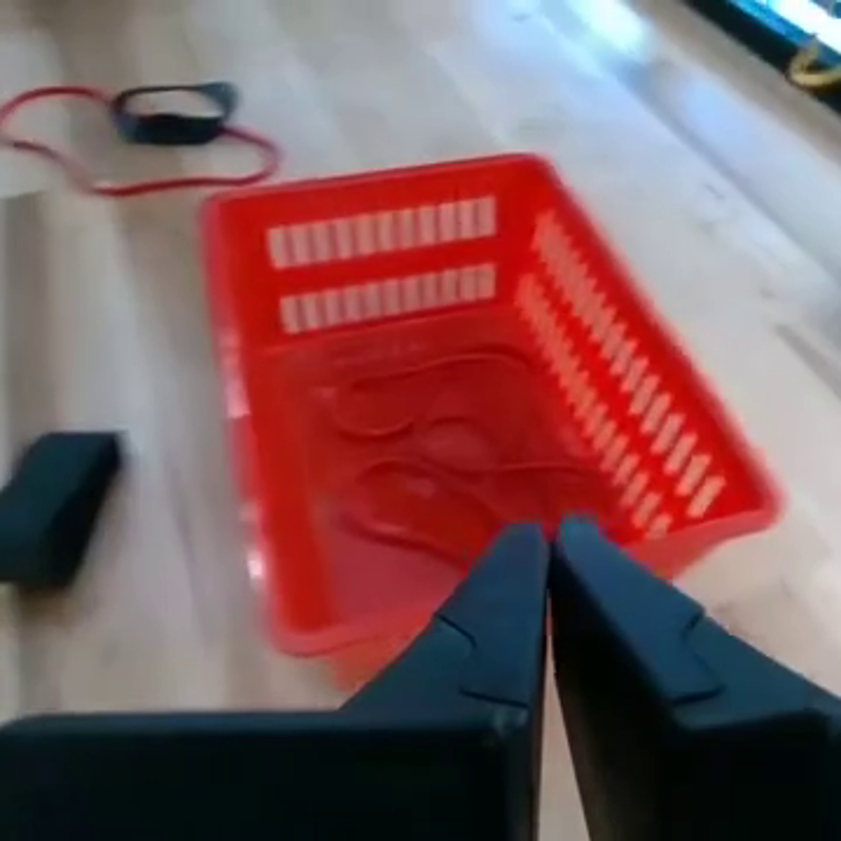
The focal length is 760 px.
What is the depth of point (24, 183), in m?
0.325
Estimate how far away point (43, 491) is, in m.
0.202
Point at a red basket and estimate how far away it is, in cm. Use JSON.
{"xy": [468, 384], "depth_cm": 25.9}
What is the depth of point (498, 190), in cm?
25.6
